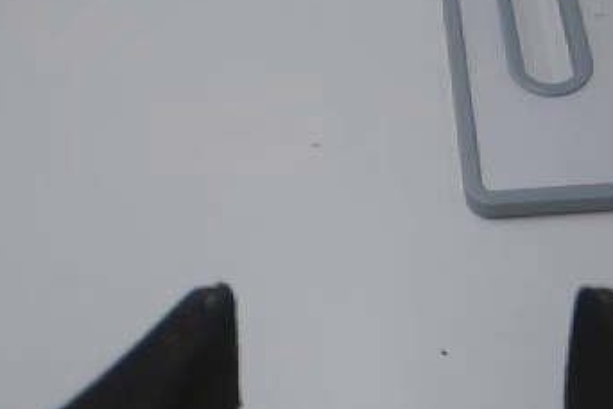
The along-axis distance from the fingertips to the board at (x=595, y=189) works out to 24.9 centimeters.
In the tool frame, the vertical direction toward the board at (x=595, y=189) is down.
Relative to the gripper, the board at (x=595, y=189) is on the right.
